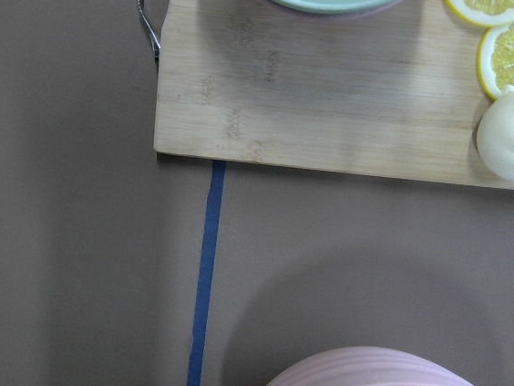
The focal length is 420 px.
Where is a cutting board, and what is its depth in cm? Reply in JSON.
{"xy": [313, 96], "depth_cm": 27.0}
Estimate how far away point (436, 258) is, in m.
0.294
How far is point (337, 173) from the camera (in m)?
0.288
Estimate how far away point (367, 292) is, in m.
0.299
